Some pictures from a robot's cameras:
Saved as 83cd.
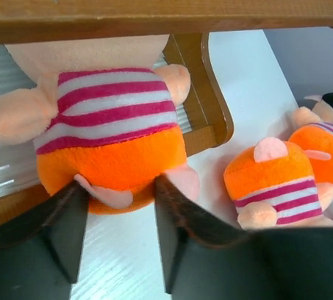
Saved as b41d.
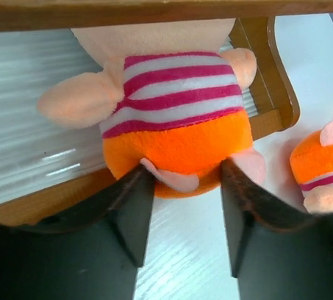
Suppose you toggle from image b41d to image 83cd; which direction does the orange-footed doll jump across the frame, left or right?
left
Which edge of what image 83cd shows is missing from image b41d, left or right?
right
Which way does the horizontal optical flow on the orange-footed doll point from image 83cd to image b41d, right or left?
right
